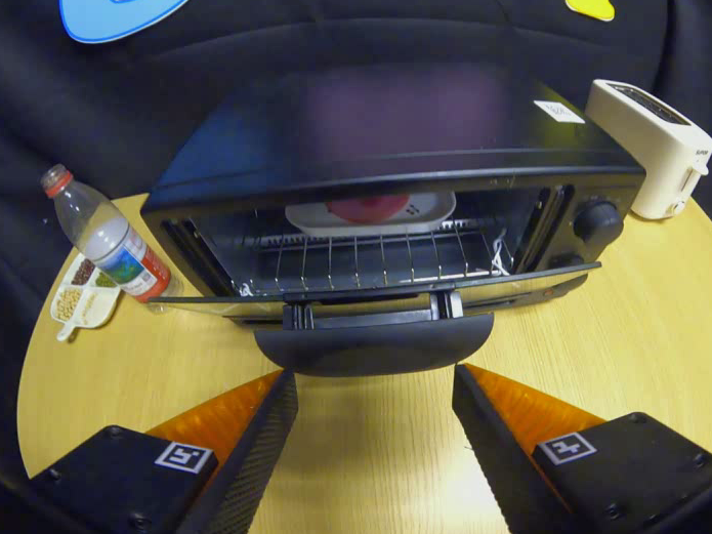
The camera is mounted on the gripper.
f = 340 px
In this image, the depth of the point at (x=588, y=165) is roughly 0.16 metres.
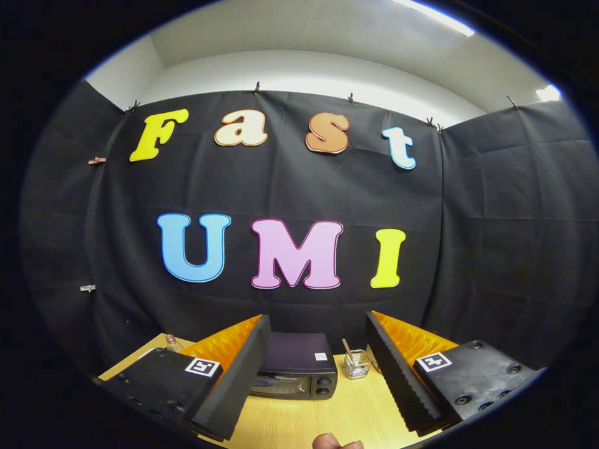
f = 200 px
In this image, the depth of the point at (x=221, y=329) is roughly 0.71 metres.
